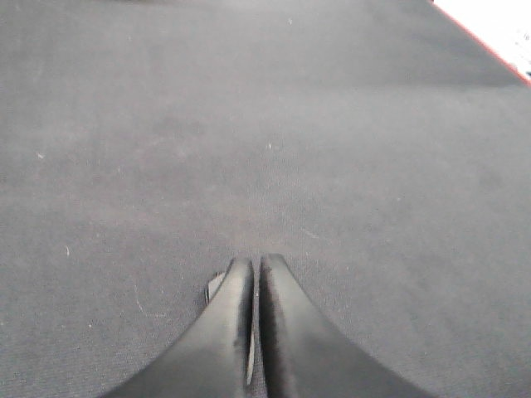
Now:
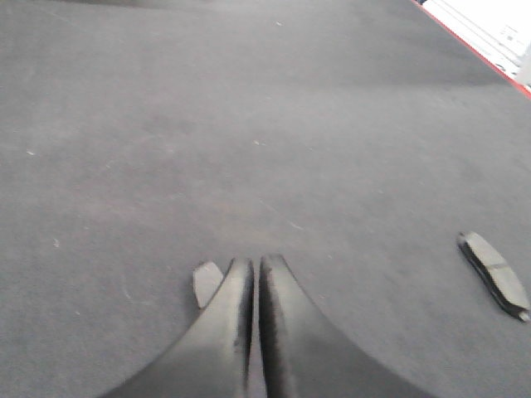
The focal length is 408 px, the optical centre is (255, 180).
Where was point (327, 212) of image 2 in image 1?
[343, 220]
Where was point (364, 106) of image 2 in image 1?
[379, 108]
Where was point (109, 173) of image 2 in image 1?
[121, 178]
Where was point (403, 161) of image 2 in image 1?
[420, 166]
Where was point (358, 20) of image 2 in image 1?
[371, 18]
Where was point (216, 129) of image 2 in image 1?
[228, 132]
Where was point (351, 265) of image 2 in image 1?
[369, 277]
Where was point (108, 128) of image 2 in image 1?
[119, 130]
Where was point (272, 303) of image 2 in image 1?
on the gripper
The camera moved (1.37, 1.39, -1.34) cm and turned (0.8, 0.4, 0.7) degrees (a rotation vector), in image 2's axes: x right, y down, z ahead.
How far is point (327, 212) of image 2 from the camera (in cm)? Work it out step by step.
In image 1: (343, 220)
Lens distortion: small
Corrected for the turn = (343, 220) rotated by (-0.8, -0.4, -0.7) degrees = (341, 225)
Parallax in x = 341 - 327 = 14 px
Pixels from centre = 341 - 255 = 86 px
Depth = (focal length * move right - pixels from centre * move ahead) / parallax = (408 * 1.37 - 86 * (-1.34)) / 14 = (558.96 - (-115.24)) / 14 = 674.2 / 14 = 48.2 cm
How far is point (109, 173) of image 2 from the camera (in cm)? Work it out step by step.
In image 1: (121, 178)
Lens distortion: small
Corrected for the turn = (121, 178) rotated by (-0.8, -0.4, -0.7) degrees = (118, 185)
Parallax in y = 185 - 173 = 12 px
Pixels from centre = 185 - 180 = 5 px
Depth = (focal length * move down - pixels from centre * move ahead) / parallax = (408 * 1.39 - 5 * (-1.34)) / 12 = (567.12 - (-6.7)) / 12 = 573.82 / 12 = 47.8 cm
